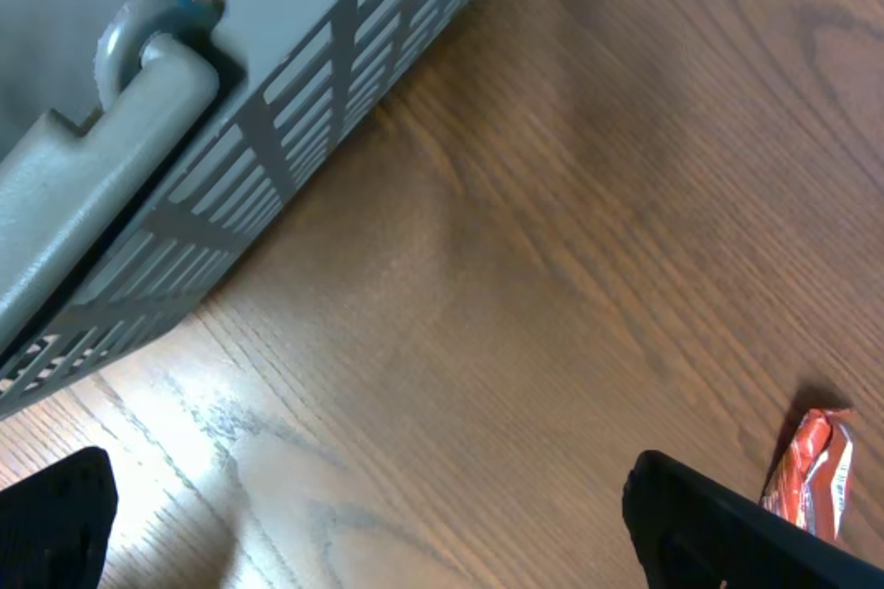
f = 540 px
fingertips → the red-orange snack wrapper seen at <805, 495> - 367 millimetres.
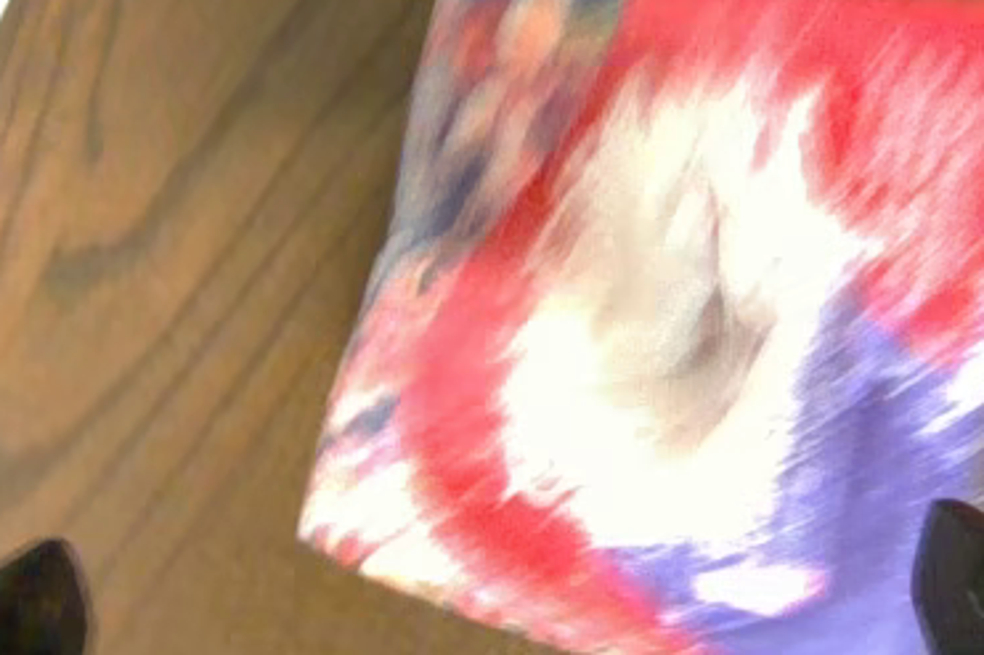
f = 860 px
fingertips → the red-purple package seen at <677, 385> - 71 millimetres.
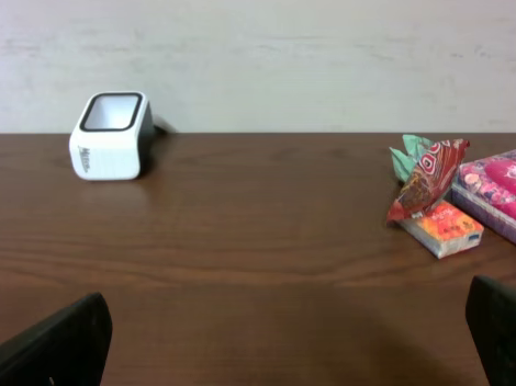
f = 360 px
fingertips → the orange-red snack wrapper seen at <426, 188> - 318 millimetres.
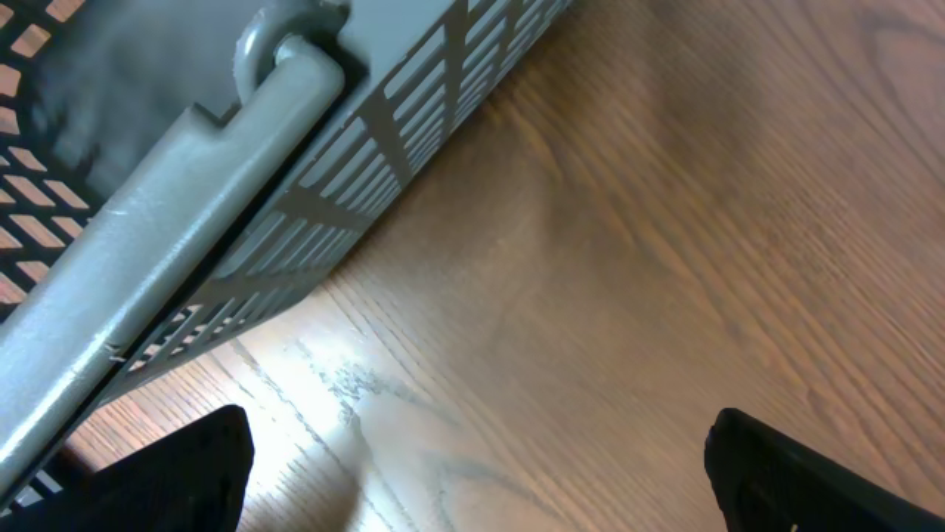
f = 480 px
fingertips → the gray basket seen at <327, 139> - 82 millimetres.
